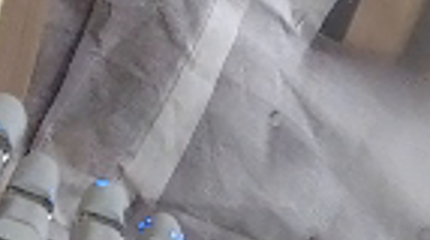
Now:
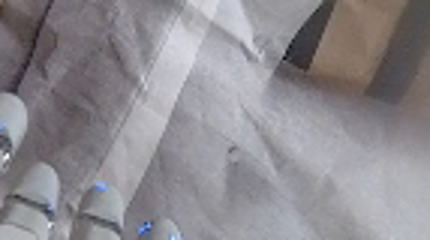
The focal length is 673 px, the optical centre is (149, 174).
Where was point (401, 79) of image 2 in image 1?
[429, 50]
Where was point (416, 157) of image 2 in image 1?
out of view
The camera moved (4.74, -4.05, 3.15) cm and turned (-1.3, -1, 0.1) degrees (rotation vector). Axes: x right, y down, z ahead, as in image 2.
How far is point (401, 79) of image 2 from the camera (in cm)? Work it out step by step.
Same point in image 1: (429, 50)
Lens distortion: small, but non-square pixels can throw off triangulation
Depth by eye ~ 52.4 cm
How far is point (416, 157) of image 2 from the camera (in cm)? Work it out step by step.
Same point in image 1: out of view, so can't triangulate
Depth by eye ~ 53.7 cm
